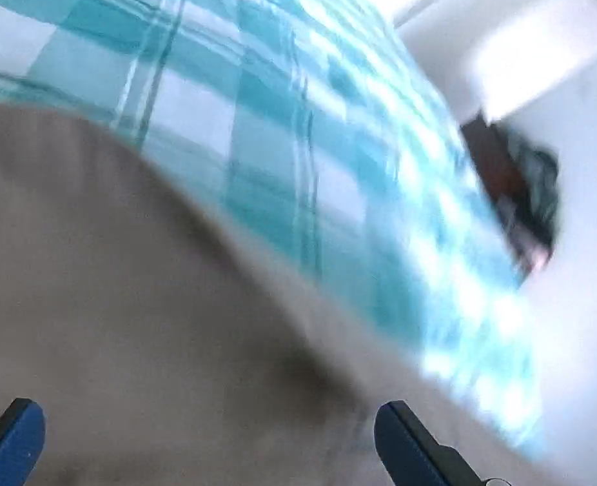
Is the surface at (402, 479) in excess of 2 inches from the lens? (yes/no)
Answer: Yes.
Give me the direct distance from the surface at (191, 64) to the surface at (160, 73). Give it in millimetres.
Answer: Approximately 44 millimetres.
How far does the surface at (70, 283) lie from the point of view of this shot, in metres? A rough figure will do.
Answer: Approximately 0.18 metres.
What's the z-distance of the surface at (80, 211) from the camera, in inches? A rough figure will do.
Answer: Approximately 8 inches.
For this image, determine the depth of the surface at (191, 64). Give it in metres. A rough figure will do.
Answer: Approximately 0.34 metres.
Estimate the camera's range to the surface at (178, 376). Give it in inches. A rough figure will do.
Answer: Approximately 8 inches.
